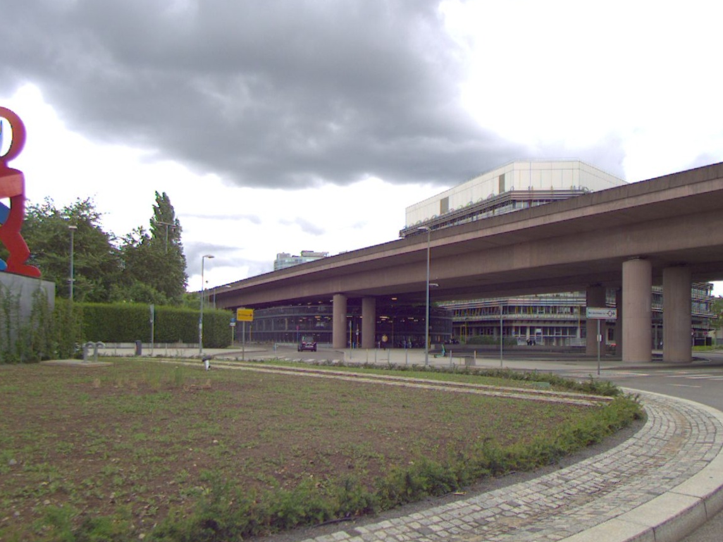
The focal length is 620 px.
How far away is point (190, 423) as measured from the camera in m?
7.50

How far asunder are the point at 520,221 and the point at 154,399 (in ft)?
151

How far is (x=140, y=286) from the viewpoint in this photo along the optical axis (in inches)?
2424

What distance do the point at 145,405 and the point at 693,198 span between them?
42043 millimetres

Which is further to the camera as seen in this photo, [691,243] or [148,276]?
[148,276]

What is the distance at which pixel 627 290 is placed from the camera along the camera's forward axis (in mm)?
47466

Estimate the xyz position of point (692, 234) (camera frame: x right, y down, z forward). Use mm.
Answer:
(22504, -2307, 43676)

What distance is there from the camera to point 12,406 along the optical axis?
8238 millimetres

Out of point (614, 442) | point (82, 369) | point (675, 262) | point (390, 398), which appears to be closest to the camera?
point (614, 442)

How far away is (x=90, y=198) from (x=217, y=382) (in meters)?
58.3

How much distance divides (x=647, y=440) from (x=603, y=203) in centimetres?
4014

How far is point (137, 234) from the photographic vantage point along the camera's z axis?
214ft

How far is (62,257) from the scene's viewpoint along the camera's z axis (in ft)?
195

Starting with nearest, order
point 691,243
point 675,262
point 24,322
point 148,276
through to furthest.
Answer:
point 24,322 < point 691,243 < point 675,262 < point 148,276

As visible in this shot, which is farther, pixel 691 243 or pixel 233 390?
pixel 691 243

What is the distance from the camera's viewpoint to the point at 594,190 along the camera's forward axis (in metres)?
45.8

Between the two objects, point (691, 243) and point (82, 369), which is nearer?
point (82, 369)

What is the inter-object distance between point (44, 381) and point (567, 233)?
47.9m

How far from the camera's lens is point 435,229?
203ft

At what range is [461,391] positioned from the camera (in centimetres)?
1218

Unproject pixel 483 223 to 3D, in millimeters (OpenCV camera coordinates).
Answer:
(10723, -3965, 55807)

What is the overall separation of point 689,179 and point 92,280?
50.6 m

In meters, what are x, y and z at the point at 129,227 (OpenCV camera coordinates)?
(-24.38, -4.34, 64.88)
